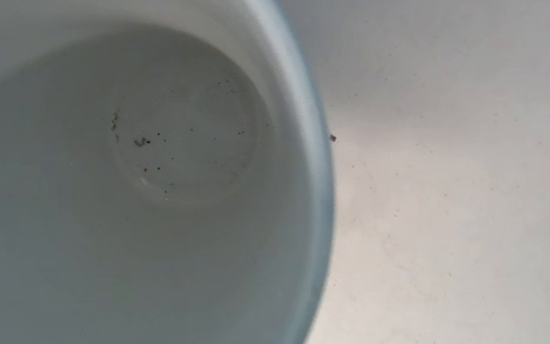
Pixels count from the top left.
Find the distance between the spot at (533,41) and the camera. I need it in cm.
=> 14.6 cm
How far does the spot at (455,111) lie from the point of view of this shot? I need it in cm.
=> 15.0 cm
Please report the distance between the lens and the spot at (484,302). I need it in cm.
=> 16.4 cm
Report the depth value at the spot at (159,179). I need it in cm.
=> 15.3 cm
